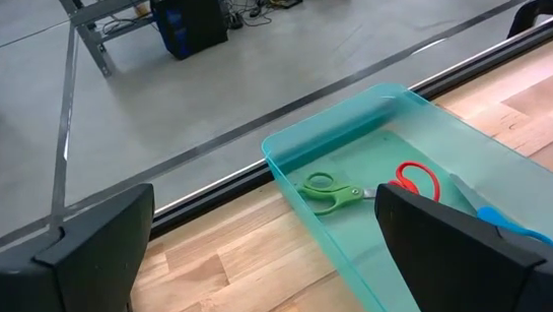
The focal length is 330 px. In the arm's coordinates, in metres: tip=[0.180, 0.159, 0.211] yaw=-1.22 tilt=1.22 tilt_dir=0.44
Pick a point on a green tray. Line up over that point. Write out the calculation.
Green tray: at (354, 146)
Going straight down, the gripper lands: below the picture
Offset right in the picture: about 0.090 m
Offset up in the picture: about 0.240 m
Picture right, in the arm's axes = (cos(yaw), sin(yaw)) = (cos(-1.22), sin(-1.22)) = (0.344, -0.939)
Picture up, in the arm's axes = (-sin(yaw), cos(yaw)) = (0.939, 0.344)
Move = offset right * picture right + offset up * picture up = 0.090 * (0.344, -0.939) + 0.240 * (0.939, 0.344) = (0.256, -0.002) m
Goal = tip + move = (0.180, 0.159) + (0.256, -0.002) = (0.436, 0.157) m
Length of the move = sqrt(0.256^2 + (-0.002)^2) = 0.256 m
Lined up already (within 0.02 m)? 0.256 >= 0.02, so no
